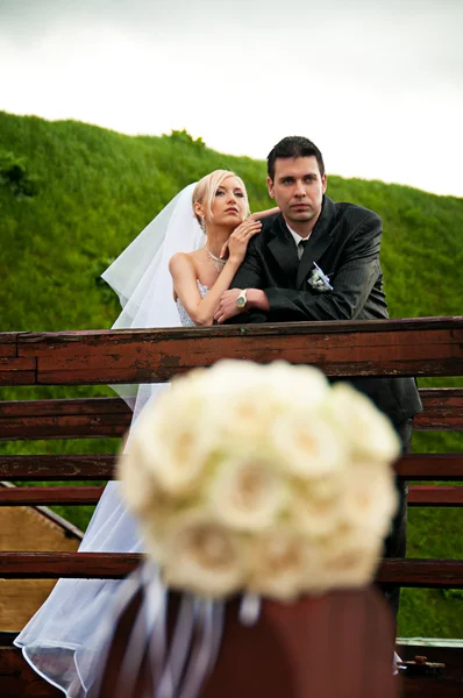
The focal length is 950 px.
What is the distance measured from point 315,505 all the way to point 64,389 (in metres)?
10.1

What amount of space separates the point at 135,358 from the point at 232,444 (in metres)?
2.50

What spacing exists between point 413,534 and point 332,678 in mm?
9654

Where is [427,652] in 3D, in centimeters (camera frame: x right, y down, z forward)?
(107, 166, 523)

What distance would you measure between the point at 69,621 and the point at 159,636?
12.2ft

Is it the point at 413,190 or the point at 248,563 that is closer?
the point at 248,563

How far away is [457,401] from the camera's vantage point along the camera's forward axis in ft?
20.6

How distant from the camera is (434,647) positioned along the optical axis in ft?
17.5

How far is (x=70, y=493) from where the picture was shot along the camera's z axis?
5820mm

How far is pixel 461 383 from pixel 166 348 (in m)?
9.73

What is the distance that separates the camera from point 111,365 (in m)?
3.76

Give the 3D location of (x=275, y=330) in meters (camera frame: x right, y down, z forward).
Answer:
(0.17, -0.07, 3.63)

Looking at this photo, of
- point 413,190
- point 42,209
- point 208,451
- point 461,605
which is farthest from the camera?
point 413,190

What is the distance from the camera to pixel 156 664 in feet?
4.33

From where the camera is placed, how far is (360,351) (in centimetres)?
357

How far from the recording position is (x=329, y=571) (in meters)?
1.29

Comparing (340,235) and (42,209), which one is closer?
(340,235)

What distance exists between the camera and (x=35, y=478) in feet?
15.6

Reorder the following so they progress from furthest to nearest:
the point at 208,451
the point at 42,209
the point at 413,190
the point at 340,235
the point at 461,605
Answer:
the point at 413,190 > the point at 42,209 > the point at 461,605 > the point at 340,235 > the point at 208,451

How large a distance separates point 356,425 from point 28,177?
12904mm

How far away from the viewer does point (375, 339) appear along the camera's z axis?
140 inches

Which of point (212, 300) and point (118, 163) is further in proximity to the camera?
point (118, 163)

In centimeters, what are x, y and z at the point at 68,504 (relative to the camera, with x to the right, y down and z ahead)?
(-97, 93, 568)
